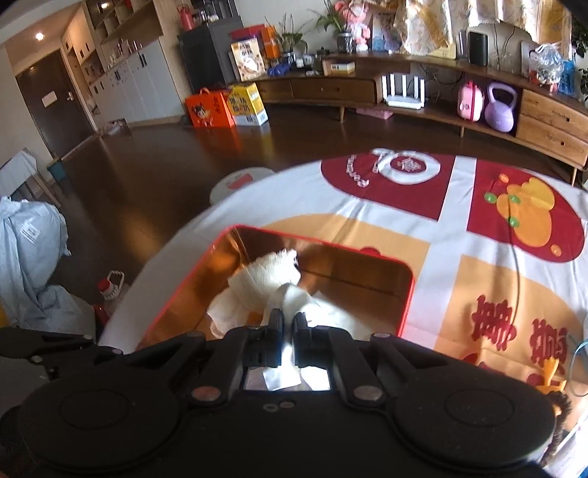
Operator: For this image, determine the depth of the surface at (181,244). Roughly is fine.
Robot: 0.4 metres
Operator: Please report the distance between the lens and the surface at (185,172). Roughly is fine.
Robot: 1.7 metres
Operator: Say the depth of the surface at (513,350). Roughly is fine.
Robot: 0.2 metres
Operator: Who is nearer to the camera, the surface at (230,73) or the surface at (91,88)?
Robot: the surface at (230,73)
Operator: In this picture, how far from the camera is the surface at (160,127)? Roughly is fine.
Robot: 2.6 metres
